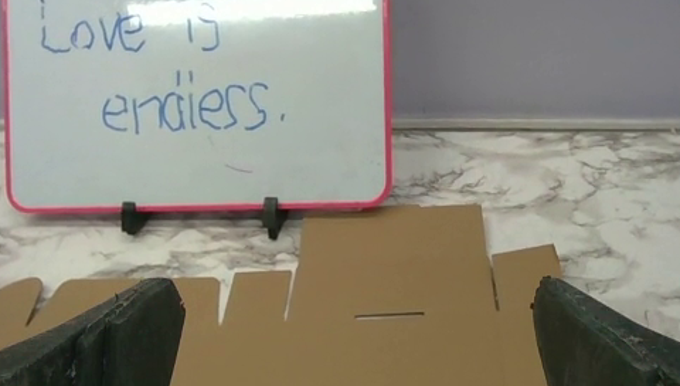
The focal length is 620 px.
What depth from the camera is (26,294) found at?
2.000ft

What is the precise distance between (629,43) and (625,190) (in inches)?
6.59

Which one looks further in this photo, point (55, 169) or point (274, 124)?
point (55, 169)

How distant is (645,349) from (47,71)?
69.7 centimetres

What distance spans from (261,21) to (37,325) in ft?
1.166

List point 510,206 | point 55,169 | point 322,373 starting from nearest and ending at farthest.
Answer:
point 322,373 < point 510,206 < point 55,169

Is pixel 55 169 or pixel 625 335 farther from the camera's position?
pixel 55 169

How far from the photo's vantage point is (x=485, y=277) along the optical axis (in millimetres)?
541

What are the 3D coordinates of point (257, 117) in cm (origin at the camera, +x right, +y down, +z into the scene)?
(-8.1, -7.5, 62.1)

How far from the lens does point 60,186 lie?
667mm

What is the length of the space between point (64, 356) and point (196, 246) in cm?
54.1

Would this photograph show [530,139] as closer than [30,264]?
No

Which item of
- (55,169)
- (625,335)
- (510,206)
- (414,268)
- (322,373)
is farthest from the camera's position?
(55,169)

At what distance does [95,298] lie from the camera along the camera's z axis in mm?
589

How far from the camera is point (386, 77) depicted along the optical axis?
59.5cm

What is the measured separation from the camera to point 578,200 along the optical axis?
0.602m

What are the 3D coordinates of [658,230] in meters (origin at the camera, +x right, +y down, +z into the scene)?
(0.298, 0.035, 0.556)

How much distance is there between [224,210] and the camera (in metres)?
0.664

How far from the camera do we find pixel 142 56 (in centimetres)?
64.8

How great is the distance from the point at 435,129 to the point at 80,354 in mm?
652

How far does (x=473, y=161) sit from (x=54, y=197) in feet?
1.482

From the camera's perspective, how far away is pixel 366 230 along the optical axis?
1.989 feet

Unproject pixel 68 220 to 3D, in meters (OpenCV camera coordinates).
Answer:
(-0.296, 0.031, 0.690)
